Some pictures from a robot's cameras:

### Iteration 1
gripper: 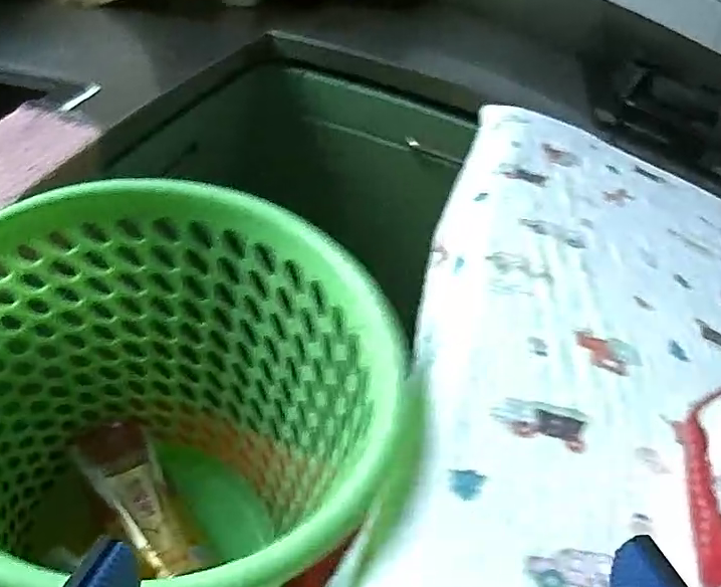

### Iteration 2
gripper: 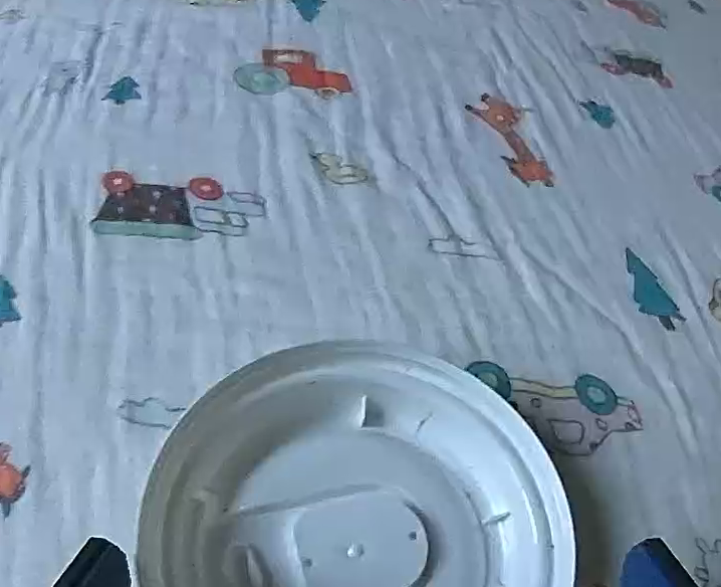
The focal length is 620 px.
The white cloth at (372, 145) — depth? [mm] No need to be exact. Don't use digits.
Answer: Two hundred seventeen millimetres
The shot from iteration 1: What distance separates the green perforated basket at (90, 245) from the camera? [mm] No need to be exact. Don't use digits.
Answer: Three hundred sixty-seven millimetres
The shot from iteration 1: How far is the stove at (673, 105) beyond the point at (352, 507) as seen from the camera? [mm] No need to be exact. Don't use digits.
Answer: Six hundred forty-six millimetres
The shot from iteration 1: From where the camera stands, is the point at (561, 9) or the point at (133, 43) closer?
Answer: The point at (133, 43)
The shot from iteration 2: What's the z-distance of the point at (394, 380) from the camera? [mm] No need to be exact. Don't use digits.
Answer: One hundred forty-nine millimetres
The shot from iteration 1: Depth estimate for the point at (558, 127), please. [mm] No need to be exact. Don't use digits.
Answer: Six hundred fifty-one millimetres
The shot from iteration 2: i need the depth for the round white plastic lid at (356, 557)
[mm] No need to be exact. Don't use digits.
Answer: One hundred thirty-three millimetres
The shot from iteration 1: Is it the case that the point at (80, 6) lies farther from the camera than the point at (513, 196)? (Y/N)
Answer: Y
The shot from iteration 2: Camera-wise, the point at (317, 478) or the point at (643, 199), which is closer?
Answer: The point at (317, 478)
